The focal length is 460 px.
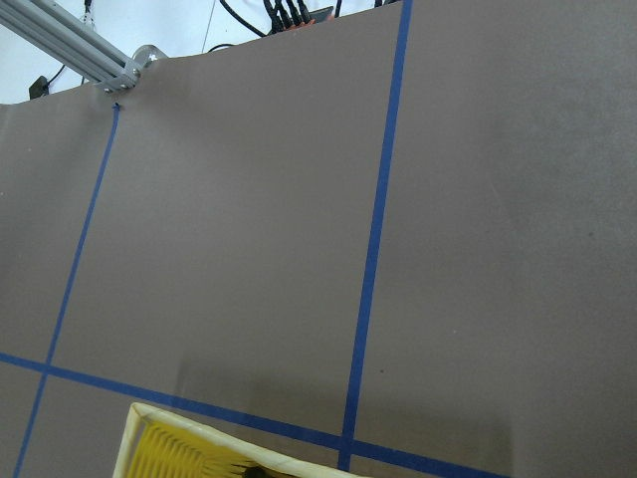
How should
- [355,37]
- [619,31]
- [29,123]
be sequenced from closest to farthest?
[619,31] → [355,37] → [29,123]

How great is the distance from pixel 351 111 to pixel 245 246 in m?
0.165

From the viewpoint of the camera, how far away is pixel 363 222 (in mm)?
394

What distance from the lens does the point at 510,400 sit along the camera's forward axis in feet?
0.994

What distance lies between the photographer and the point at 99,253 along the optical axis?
555 millimetres

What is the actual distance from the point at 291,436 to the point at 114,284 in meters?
0.283

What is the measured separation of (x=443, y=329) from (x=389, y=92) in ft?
0.716

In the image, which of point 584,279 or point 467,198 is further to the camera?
point 467,198

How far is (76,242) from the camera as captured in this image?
58.3 centimetres

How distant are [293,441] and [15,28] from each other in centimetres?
53.5

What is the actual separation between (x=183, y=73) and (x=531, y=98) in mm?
416

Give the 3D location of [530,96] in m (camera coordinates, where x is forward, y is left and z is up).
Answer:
(0.356, -0.164, 0.110)

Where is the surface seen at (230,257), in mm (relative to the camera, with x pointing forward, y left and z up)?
(454, 87, -20)

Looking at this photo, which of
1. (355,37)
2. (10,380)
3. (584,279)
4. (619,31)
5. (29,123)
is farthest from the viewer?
(29,123)

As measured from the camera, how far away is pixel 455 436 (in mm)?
312

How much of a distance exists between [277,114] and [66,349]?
0.364 metres

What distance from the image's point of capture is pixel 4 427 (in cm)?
54.5

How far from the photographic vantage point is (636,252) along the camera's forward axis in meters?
0.293

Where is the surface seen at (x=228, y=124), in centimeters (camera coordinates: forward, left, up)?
(51.1, 10.1, 12.5)

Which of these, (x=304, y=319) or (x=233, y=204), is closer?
(x=304, y=319)

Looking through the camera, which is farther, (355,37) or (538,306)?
(355,37)

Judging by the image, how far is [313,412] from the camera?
1.201ft

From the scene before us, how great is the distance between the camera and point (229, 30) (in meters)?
0.725
